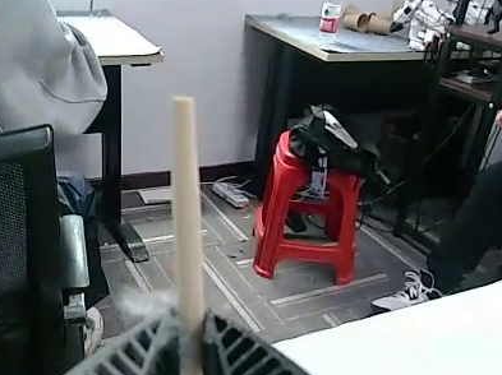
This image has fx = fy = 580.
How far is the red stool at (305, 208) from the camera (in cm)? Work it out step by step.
Real span ≈ 31.4 cm
Edges: (263, 204), (355, 213)
Span in pixels = sqrt((355 - 263)^2 + (213 - 204)^2) = 92 px
Depth = focal length * real span / span in pixels = 580 * 31.4 / 92 = 198.0 cm
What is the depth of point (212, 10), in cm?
237.3
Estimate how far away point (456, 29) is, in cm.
214.1
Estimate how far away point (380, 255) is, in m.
2.215
